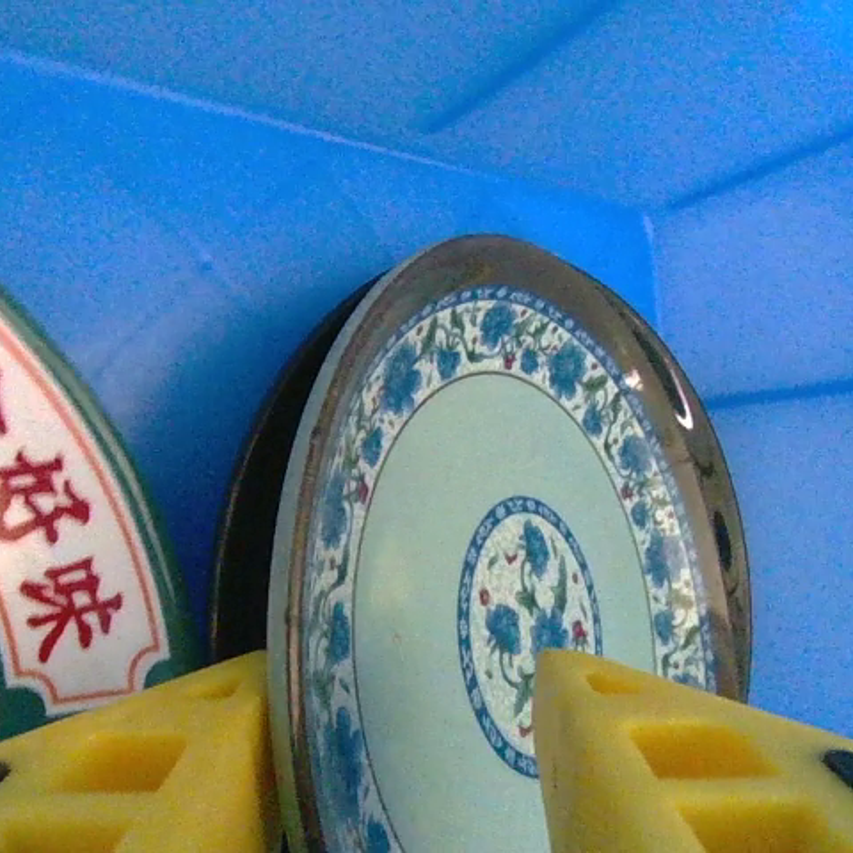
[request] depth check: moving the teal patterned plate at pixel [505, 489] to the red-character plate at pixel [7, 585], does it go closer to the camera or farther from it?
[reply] closer
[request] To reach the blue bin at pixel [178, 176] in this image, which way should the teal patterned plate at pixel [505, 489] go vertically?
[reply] up
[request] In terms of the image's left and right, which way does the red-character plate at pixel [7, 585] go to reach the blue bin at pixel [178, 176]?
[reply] right
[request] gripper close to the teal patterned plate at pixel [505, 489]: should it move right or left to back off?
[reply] left
